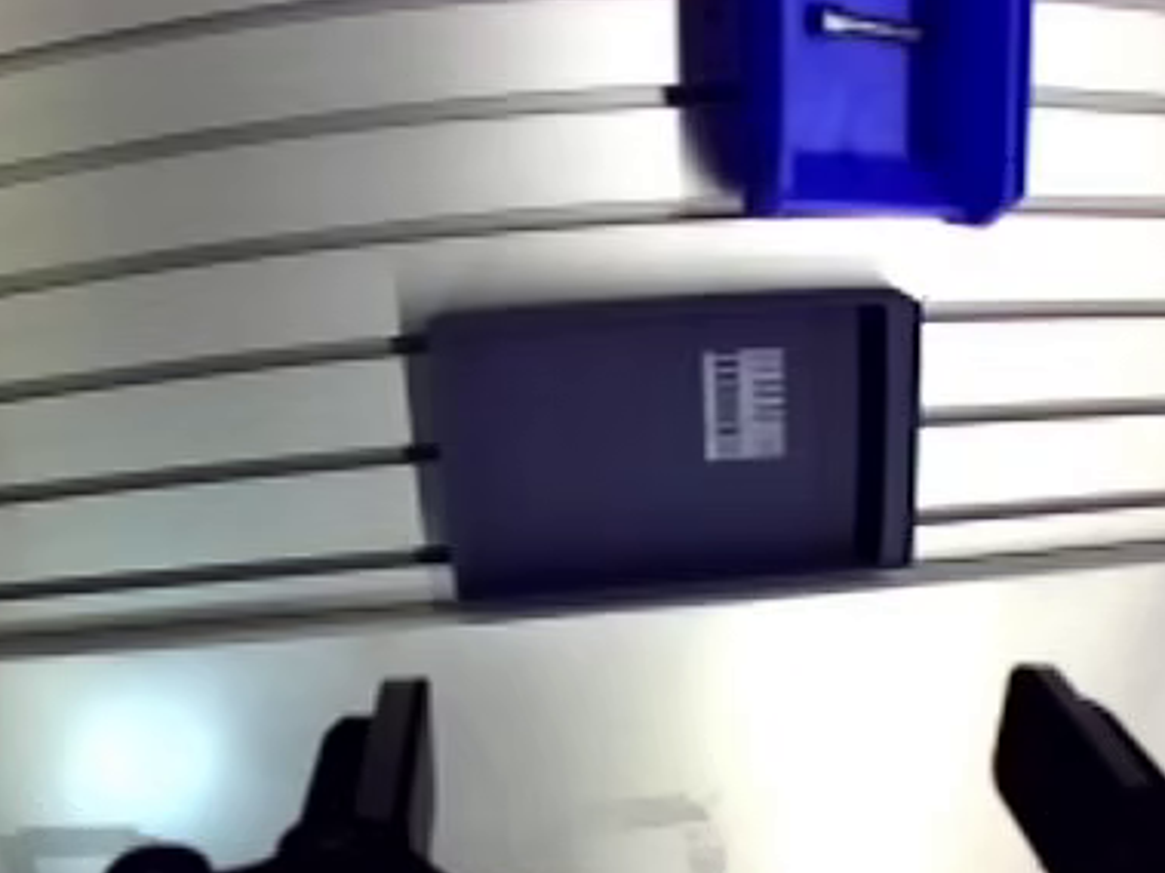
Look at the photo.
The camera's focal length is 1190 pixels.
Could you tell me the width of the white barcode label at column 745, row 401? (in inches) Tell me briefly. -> Something like 1.4 inches.
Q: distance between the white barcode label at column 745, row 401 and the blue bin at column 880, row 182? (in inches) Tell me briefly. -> Somewhere around 4.5 inches.
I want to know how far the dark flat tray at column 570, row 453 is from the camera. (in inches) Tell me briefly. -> Looks like 20.5 inches.
